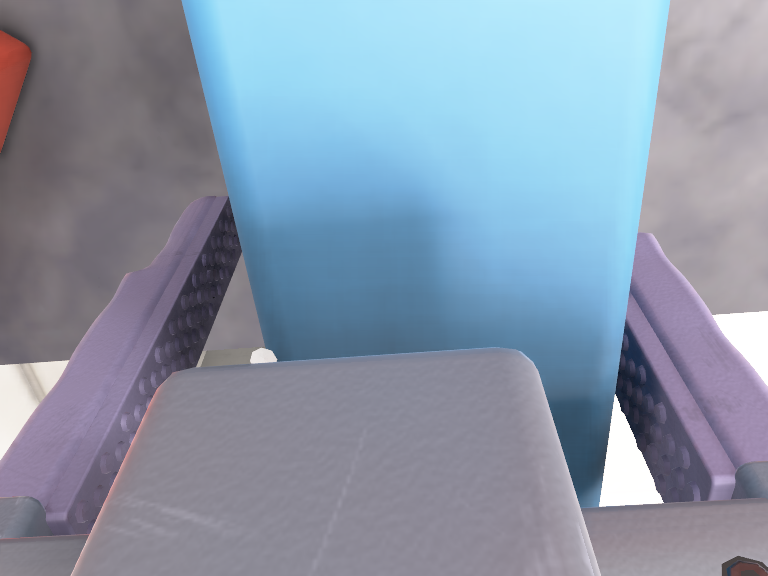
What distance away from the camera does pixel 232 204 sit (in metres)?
0.075

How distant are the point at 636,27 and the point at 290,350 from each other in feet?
0.180

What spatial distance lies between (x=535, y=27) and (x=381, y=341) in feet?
0.137

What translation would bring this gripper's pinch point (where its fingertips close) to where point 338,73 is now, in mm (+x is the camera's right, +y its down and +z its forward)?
(-6, -1, -103)

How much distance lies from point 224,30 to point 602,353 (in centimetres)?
6.1

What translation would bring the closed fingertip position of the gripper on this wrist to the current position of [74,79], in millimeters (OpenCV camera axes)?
(-148, -79, 133)

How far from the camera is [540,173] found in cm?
7.0

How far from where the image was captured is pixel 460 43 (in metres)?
0.063

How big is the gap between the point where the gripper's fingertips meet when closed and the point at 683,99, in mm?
211

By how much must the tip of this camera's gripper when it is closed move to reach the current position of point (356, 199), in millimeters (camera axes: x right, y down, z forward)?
(-4, 10, -95)

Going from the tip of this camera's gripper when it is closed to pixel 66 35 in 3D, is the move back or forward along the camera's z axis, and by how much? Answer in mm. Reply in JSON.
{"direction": "forward", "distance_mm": 122}

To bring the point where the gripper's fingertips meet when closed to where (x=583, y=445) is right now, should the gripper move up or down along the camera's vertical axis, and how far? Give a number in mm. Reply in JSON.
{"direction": "down", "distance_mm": 44}

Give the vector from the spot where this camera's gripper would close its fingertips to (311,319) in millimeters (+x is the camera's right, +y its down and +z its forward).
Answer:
(-10, 24, -86)

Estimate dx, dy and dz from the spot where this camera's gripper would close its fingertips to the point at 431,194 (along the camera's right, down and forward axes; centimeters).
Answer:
(0.5, 1.0, -9.6)

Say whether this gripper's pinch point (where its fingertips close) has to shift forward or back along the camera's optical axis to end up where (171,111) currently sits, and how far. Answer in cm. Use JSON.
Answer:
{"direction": "forward", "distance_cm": 14.1}

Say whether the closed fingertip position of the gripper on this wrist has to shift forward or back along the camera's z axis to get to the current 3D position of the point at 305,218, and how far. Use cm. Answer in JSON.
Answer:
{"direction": "back", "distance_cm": 9.4}

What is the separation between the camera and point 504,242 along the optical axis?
0.246ft

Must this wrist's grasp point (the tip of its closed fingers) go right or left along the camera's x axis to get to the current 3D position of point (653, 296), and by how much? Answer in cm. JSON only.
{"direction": "right", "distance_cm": 4.5}

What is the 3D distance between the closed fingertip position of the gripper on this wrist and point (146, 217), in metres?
0.215

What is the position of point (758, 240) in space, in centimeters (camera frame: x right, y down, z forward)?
(20.5, -2.6, 34.5)
